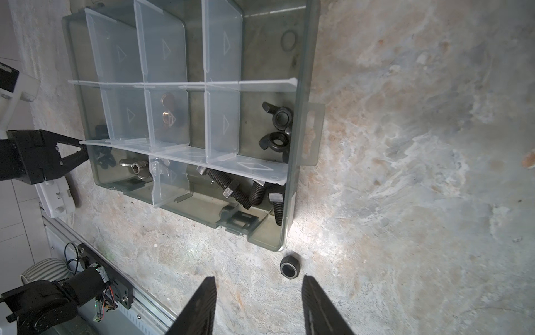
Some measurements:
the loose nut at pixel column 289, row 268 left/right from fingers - right 3.8 centimetres
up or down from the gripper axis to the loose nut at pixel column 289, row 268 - down
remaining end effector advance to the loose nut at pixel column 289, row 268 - 9.0 centimetres
